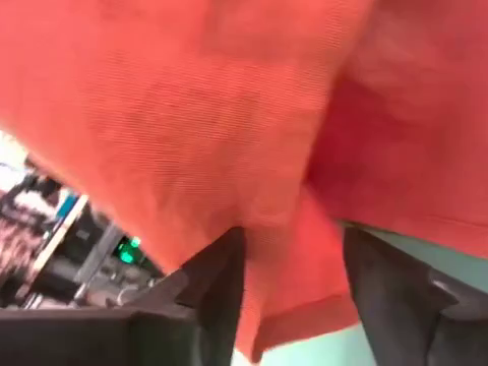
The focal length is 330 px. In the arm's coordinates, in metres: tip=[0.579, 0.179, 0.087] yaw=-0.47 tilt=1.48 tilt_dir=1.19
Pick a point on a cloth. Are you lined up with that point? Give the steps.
Cloth: at (175, 102)
Spot straight below the gripper: (293, 242)
Error right in the picture: about 0.008 m (measured in the arm's xy plane; from this camera angle, the point appears left of the landing spot)
Error up in the picture: about 0.009 m
Picture right, in the arm's axes = (cos(yaw), sin(yaw)) = (cos(-0.47), sin(-0.47)) = (0.892, -0.453)
Picture up, in the arm's axes = (-sin(yaw), cos(yaw)) = (0.453, 0.892)
Move = error right * picture right + error up * picture up = 0.008 * (0.892, -0.453) + 0.009 * (0.453, 0.892) = (0.011, 0.004) m
New position = tip + move = (0.579, 0.179) + (0.011, 0.004) = (0.590, 0.183) m
Length of the move = sqrt(0.011^2 + 0.004^2) = 0.012 m
Lined up (within 0.02 m)? 0.012 < 0.02, so yes
